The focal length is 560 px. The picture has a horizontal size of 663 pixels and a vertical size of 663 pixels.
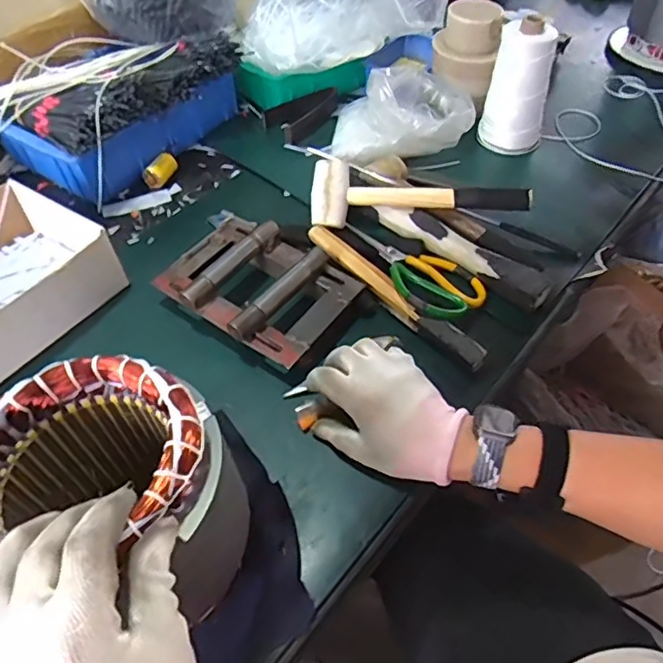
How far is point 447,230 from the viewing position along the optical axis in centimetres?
65.2

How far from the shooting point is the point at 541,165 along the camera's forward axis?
798mm

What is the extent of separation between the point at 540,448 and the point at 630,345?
30.13 inches

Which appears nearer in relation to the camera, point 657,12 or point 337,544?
point 337,544

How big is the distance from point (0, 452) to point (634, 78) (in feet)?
3.572

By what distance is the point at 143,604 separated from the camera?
0.953 feet

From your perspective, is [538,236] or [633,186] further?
[633,186]

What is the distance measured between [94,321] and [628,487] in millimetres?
555

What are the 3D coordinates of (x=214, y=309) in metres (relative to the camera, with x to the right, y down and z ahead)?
(-0.120, -0.023, 0.589)

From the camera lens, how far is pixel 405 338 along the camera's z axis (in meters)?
0.606

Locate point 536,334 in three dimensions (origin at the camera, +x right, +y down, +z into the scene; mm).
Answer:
(227, 3, 606)

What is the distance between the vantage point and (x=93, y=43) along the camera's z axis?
2.750ft

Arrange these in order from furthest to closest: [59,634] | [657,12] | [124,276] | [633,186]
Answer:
[657,12], [633,186], [124,276], [59,634]

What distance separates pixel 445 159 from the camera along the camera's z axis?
0.793 meters

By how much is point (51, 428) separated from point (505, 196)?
51.9cm

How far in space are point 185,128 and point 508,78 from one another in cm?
46.7

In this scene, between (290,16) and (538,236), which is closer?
(538,236)

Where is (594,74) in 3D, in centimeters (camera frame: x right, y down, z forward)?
(48.7, -47.6, 98.3)

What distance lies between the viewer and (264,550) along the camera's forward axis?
0.447m

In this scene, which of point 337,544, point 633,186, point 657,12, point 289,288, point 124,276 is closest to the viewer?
point 337,544

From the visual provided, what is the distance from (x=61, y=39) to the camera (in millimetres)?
824

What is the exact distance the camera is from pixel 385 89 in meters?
0.780

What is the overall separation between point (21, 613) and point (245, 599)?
19.8 centimetres
